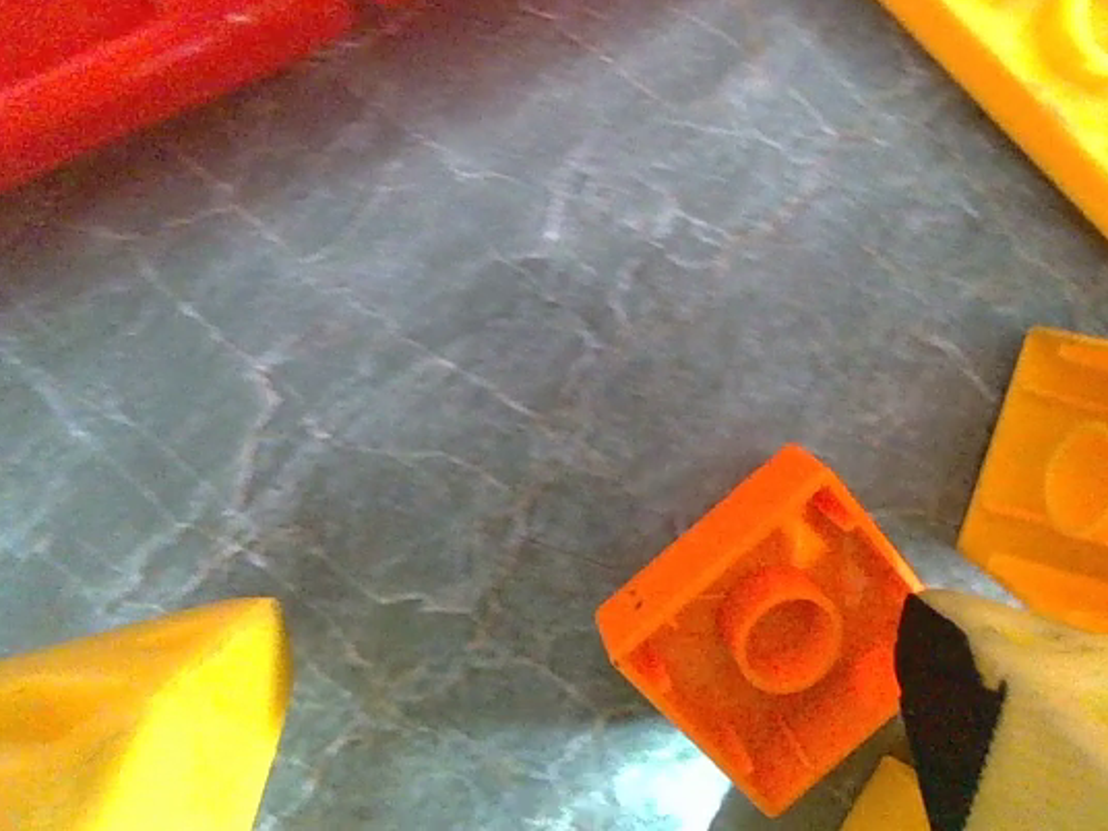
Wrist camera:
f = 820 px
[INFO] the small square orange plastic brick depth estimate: 95 millimeters
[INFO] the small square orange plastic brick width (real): 32 millimeters
